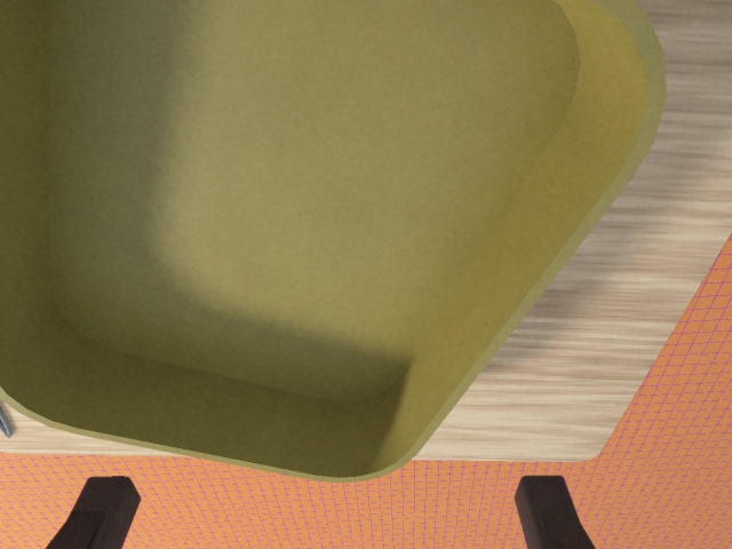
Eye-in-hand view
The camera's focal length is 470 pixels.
Q1. Distance of the bin seen at x=296, y=209 from the lens?
A1. ~253 millimetres

Q2. If you measured straight from the bin seen at x=296, y=209 to the spot at x=172, y=439 with a ruler, what would you get?
A2. ~158 millimetres

Q3. Determine whether the spot at x=570, y=331 is positioned at a distance of less than 520 millimetres from the camera.
A3. Yes

Q4. camera distance: the spot at x=172, y=439 less than the spot at x=514, y=547?
A4. Yes

Q5. Compute the norm of the vector from the spot at x=309, y=133 to the spot at x=232, y=190.
A5. ~52 millimetres

Q6. Distance, the spot at x=570, y=331 to the spot at x=177, y=183?
A6. ~260 millimetres

